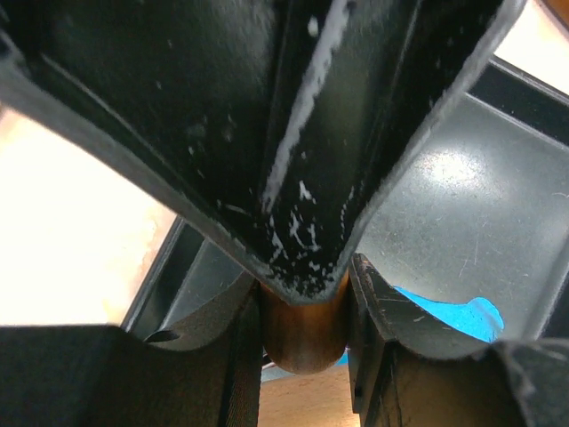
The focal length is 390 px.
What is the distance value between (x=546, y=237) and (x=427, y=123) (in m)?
0.221

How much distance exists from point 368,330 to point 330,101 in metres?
0.062

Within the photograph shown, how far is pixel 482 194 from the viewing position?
0.230 metres

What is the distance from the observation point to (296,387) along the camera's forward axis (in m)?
0.153

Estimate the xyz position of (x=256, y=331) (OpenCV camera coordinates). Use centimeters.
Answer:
(-0.8, 3.3, 10.9)

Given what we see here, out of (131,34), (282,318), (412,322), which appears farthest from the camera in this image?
(282,318)

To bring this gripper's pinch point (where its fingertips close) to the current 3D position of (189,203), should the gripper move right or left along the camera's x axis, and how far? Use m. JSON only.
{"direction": "left", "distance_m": 0.027}

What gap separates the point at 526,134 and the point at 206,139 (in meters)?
0.239

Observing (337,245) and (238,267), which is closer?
(337,245)

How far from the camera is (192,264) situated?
0.230m

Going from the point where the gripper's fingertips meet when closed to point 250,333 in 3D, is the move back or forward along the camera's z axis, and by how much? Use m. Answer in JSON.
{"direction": "back", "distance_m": 0.050}

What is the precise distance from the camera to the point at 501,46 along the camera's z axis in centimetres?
23.3

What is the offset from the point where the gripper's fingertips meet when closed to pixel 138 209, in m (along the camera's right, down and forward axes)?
(-0.096, -0.022, 0.083)

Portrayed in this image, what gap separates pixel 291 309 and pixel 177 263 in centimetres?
12.5

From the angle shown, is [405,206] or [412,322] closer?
[412,322]

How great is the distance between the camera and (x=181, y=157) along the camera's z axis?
0.210ft

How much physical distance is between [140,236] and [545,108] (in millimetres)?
253

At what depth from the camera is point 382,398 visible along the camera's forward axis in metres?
0.083

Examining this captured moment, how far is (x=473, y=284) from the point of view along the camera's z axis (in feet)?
0.751

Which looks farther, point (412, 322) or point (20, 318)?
point (20, 318)

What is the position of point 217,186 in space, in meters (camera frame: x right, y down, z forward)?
(-0.012, -0.005, 0.070)

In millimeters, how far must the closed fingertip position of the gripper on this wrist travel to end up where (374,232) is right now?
93

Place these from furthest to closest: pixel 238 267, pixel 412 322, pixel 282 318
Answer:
pixel 238 267 → pixel 282 318 → pixel 412 322

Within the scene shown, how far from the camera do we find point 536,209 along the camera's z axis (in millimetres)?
230

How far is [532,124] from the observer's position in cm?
22.9

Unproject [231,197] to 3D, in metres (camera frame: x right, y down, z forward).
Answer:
(-0.010, -0.003, 0.073)

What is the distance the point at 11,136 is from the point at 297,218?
228 millimetres
